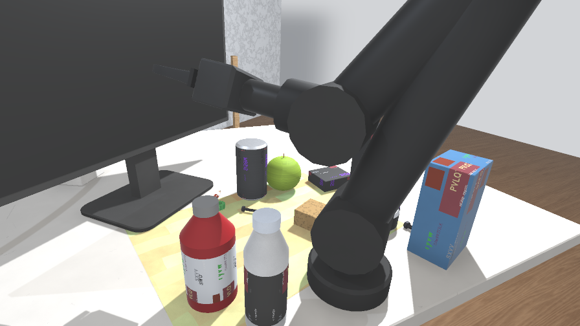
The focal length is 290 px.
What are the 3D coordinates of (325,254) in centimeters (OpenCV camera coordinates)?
(4.4, 11.5, 36.5)

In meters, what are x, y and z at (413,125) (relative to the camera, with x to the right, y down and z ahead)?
(0.121, -0.037, 0.285)

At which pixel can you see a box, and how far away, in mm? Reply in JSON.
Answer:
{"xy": [448, 206], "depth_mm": 423}

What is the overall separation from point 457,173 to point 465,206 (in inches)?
1.93

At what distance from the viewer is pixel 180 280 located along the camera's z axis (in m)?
0.410

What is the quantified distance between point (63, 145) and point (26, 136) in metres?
0.048

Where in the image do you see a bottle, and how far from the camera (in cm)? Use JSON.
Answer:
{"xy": [209, 257], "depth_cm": 33.1}

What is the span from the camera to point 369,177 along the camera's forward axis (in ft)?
1.065

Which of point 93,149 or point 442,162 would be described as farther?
point 93,149

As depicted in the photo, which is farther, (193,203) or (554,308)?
(554,308)

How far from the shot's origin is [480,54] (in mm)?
247

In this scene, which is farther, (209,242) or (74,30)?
(74,30)

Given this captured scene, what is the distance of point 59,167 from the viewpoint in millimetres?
431

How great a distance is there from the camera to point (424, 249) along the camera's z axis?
466 millimetres

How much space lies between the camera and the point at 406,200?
65.1 centimetres

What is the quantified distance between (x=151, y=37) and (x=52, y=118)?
0.229 metres

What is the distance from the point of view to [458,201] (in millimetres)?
411

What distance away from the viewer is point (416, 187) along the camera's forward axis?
718mm

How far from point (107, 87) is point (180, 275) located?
32.4 cm
